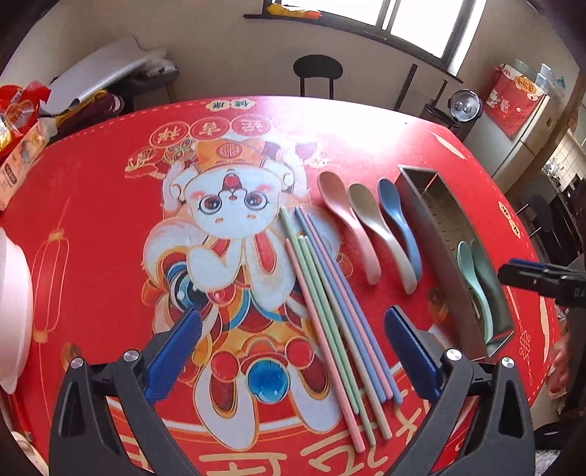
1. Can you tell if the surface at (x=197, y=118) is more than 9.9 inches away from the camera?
yes
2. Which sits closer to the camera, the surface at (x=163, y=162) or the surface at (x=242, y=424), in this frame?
surface at (x=242, y=424)
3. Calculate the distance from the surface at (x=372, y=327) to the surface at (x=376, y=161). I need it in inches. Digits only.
10.8
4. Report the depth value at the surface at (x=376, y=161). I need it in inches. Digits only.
13.7
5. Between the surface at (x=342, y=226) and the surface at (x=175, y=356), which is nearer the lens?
surface at (x=175, y=356)
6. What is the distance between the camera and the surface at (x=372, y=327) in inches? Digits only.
7.9
